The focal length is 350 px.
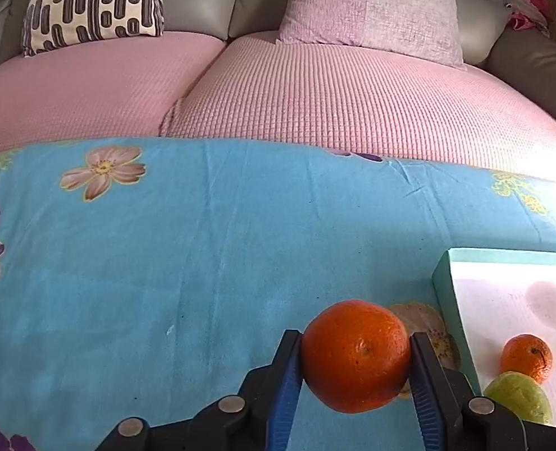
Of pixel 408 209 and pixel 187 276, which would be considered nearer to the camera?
pixel 187 276

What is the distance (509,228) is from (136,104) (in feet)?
1.588

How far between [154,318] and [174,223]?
80 mm

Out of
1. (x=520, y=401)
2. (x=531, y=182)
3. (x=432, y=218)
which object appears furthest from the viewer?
(x=531, y=182)

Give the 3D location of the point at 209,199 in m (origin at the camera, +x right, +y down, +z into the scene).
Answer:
(-0.056, -0.021, 0.277)

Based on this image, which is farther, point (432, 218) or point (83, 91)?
point (83, 91)

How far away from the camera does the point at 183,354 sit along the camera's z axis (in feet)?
0.607

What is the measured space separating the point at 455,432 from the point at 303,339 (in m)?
0.058

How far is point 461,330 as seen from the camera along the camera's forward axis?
0.173 m

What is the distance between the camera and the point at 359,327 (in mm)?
101

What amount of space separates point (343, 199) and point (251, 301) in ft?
0.404

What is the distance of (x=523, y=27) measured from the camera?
0.725 m

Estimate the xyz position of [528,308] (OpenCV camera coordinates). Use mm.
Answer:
(192, 64, 210)

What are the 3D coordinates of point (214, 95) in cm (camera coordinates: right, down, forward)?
(-9.3, -17.6, 44.4)

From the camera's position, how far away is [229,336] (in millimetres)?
195

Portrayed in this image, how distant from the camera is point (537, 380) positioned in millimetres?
147

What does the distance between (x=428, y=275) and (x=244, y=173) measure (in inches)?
6.94

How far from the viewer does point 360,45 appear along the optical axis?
623mm

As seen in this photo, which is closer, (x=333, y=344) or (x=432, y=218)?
(x=333, y=344)

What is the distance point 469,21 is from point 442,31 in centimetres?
24.7

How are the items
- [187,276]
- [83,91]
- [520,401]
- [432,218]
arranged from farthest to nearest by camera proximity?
[83,91]
[432,218]
[187,276]
[520,401]

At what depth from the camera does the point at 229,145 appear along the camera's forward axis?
1.086 ft

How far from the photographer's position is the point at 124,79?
0.477m
